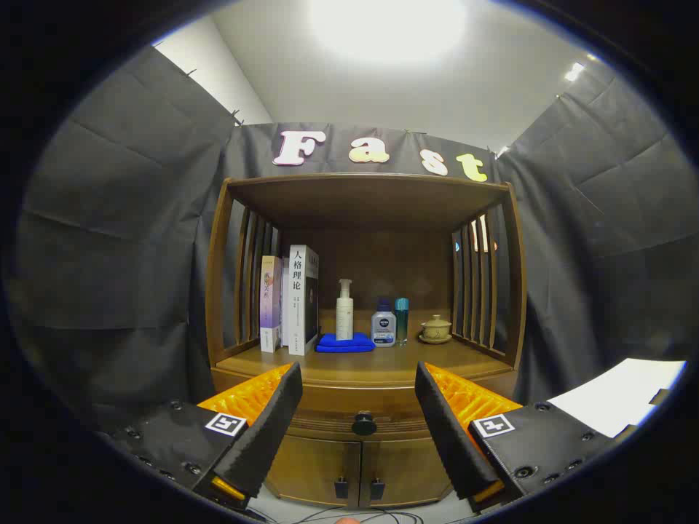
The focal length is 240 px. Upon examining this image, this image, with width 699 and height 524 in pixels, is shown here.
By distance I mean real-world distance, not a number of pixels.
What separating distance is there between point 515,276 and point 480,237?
0.179m

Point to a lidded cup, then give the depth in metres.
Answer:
[436,329], 0.552 metres

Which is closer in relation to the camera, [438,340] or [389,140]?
[438,340]

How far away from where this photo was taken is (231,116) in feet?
3.895

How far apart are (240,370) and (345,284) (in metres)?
0.346

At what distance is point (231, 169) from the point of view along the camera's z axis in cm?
112.4

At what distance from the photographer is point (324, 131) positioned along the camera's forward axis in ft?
4.633

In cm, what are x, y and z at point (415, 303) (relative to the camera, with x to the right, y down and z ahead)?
(19.6, 14.0, 68.3)

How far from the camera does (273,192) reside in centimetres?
45.5

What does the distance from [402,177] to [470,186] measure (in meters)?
0.135

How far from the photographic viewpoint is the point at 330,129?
142.2 cm

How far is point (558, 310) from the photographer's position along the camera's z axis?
0.750 meters

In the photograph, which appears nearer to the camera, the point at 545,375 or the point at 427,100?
the point at 545,375

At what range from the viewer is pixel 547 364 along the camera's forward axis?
0.698 m

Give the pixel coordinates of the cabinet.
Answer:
[360,466]

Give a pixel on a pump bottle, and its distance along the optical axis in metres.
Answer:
[344,309], 0.576 metres

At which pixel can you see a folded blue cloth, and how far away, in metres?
(345, 343), 0.507 metres

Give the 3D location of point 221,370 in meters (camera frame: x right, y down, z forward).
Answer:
(-0.225, 0.210, 0.328)

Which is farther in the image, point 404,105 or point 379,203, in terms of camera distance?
point 404,105

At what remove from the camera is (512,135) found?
159.9 cm

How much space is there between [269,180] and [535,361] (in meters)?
1.290
